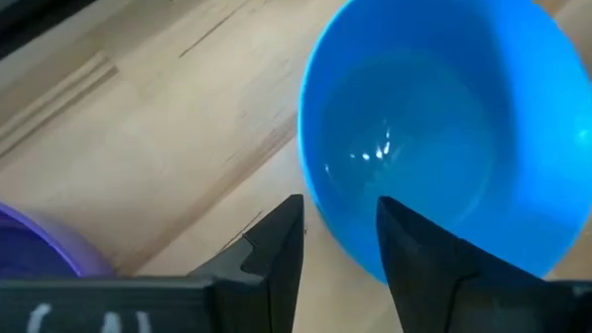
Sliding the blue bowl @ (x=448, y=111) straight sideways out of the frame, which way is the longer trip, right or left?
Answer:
Left
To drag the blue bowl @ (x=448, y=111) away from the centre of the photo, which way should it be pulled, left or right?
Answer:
Right
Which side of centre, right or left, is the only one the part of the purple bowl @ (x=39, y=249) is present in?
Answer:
Left
